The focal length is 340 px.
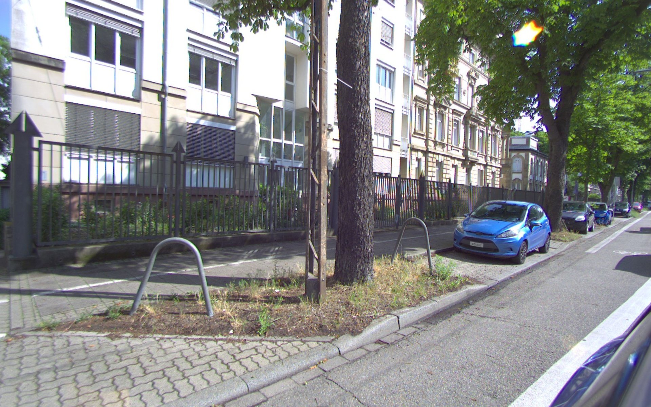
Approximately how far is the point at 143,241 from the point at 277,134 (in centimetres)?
1474

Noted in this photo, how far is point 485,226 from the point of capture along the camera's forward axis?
8374mm

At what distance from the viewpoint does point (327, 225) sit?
4178 mm

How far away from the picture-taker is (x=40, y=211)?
557cm

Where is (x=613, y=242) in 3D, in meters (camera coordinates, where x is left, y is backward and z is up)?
(-10.65, -12.28, -1.52)

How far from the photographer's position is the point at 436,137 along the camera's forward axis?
26.9 m

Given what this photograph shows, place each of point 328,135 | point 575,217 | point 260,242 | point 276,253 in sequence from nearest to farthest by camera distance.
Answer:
1. point 328,135
2. point 276,253
3. point 260,242
4. point 575,217

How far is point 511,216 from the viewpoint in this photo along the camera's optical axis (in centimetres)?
899

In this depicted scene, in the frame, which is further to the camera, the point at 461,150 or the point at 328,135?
the point at 461,150

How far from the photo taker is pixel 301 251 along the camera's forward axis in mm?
7584

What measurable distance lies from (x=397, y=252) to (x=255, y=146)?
9415 mm

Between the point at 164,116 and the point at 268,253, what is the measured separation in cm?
799

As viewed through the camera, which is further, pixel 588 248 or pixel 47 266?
pixel 588 248

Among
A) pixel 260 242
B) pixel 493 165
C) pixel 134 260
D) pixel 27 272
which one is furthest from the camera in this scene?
pixel 493 165

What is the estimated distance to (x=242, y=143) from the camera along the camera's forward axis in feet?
48.6

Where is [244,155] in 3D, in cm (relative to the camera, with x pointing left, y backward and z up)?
(341, -1491, 189)

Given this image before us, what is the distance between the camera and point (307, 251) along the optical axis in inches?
299

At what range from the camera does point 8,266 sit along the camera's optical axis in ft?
17.5

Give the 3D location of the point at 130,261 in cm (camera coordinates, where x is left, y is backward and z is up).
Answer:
(347, -613, -109)

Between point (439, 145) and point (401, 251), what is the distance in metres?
21.3

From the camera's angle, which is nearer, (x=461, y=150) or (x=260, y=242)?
(x=260, y=242)

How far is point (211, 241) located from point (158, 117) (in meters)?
7.01

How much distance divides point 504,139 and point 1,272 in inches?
1723
